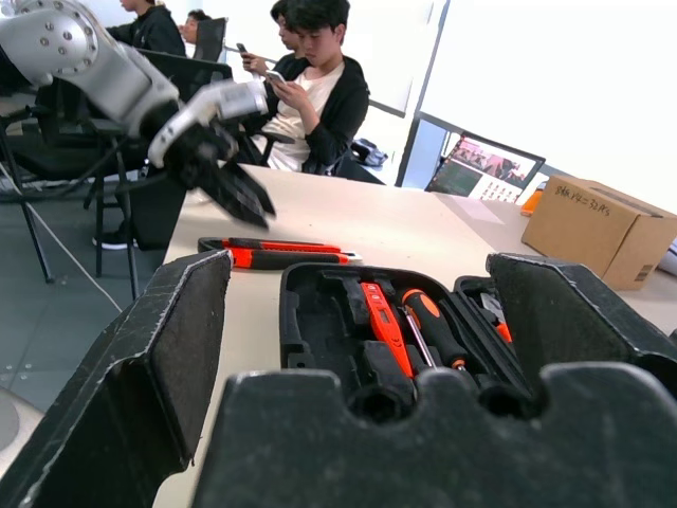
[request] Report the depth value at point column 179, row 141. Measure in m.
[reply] 0.335 m
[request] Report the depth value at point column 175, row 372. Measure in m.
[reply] 0.064 m
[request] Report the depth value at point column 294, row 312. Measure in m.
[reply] 0.282 m
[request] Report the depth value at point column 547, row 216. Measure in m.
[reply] 0.561 m
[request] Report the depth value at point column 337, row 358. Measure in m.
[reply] 0.276 m
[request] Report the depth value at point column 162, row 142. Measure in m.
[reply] 0.331 m
